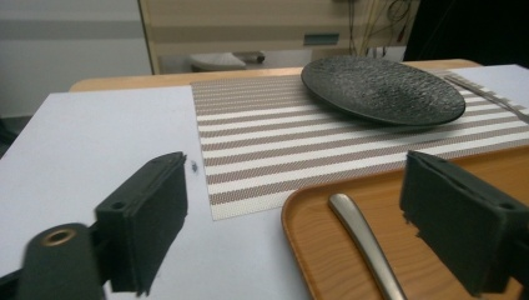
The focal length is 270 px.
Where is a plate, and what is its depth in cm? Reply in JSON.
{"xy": [381, 90], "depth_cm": 37.5}
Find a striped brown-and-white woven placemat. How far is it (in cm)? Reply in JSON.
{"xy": [283, 145], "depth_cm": 27.4}
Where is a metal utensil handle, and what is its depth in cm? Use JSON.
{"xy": [346, 209], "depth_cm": 20.0}
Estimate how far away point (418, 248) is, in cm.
18.2
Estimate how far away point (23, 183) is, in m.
0.214
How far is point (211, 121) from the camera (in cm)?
30.2
